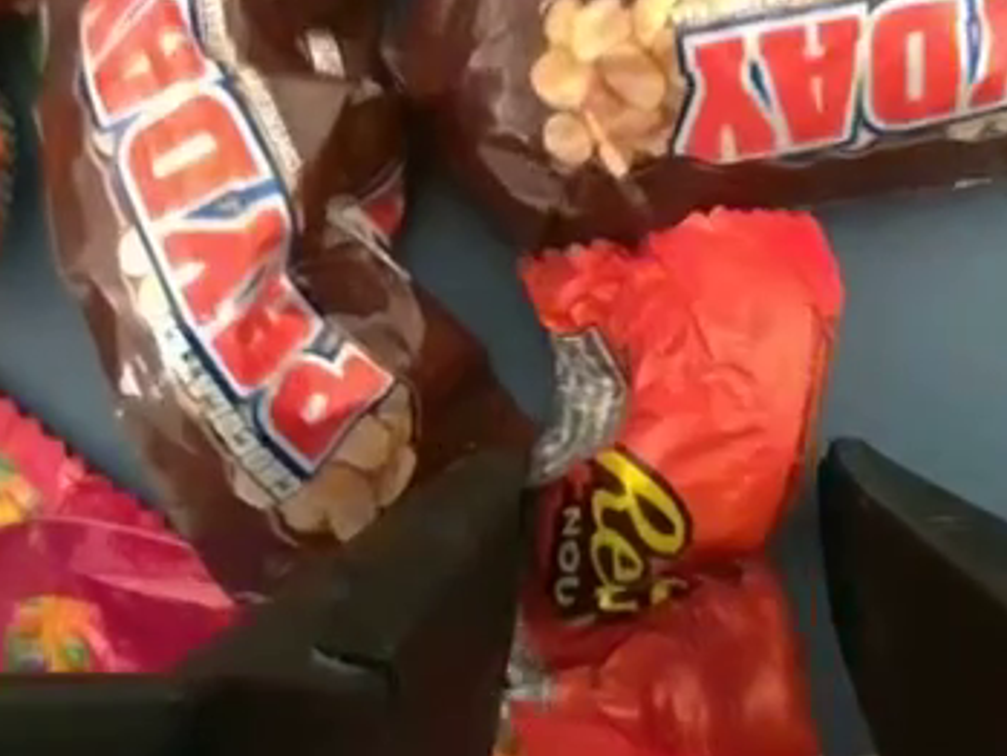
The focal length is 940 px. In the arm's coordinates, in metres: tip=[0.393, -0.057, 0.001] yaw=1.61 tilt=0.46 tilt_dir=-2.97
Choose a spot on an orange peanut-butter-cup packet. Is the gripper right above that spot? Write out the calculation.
Orange peanut-butter-cup packet: at (650, 503)
Spot straight below the gripper: (676, 478)
Error right in the image ~ -0.003 m
Error up in the image ~ -0.001 m
Image right, in the arm's axes = (cos(yaw), sin(yaw)) = (cos(1.61), sin(1.61)) = (-0.039, 0.999)
Image up, in the arm's axes = (-sin(yaw), cos(yaw)) = (-0.999, -0.039)
Move = error right * image right + error up * image up = -0.003 * (-0.039, 0.999) + (-0.001) * (-0.999, -0.039) = (0.001, -0.003) m
Target = tip + move = (0.393, -0.057) + (0.001, -0.003) = (0.394, -0.060) m
Distance to move = sqrt(0.001**2 + (-0.003)**2) = 0.003 m
Lined up (within 0.02 m)? 0.003 < 0.02, so yes
